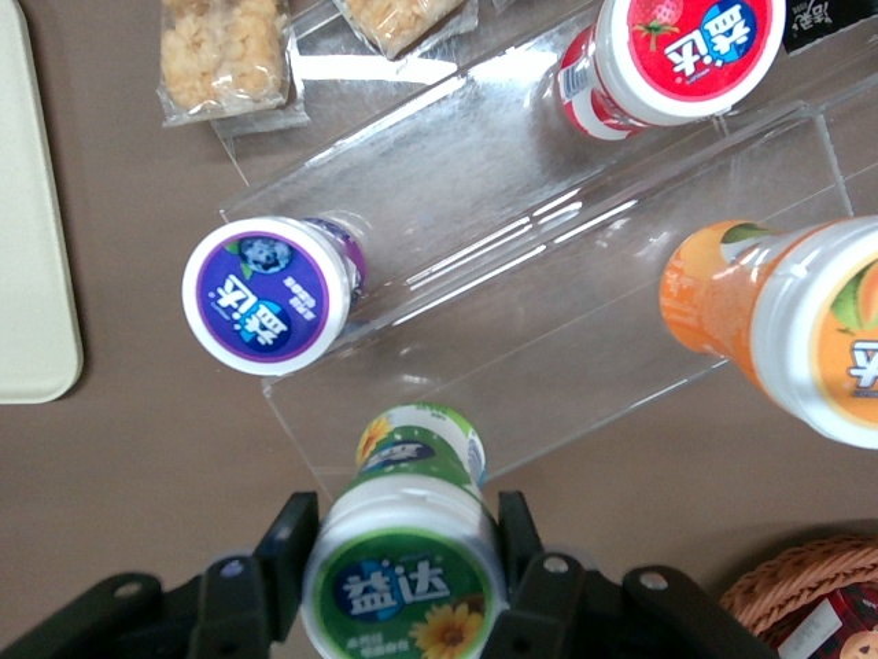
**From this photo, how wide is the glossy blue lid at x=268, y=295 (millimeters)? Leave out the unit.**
57

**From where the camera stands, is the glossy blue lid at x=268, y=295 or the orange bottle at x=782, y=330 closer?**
orange bottle

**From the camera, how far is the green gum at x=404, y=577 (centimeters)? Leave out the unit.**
13

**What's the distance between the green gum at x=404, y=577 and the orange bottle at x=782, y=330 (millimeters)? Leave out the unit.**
109

